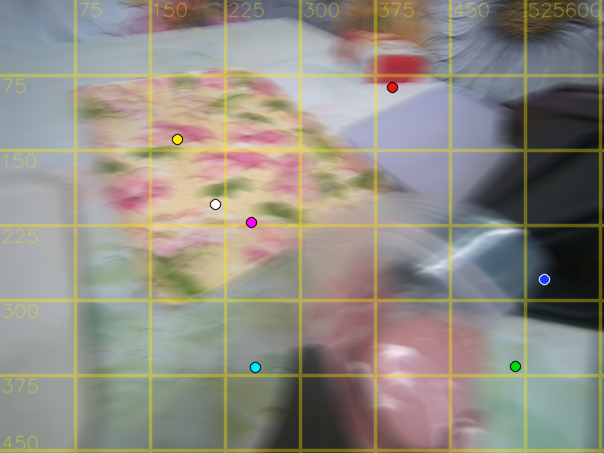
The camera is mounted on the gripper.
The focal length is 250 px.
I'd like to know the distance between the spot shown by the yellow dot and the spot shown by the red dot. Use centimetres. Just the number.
37

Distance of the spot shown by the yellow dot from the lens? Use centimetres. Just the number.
27

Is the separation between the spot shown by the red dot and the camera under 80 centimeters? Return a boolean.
True

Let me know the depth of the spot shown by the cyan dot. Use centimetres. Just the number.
15

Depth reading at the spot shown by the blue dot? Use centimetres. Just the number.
10

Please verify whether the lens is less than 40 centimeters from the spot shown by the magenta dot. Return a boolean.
True

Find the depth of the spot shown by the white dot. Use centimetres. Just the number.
22

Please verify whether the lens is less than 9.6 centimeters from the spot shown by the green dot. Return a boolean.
False

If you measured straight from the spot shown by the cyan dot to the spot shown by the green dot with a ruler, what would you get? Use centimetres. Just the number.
17

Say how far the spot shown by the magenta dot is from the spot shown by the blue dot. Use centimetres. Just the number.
18

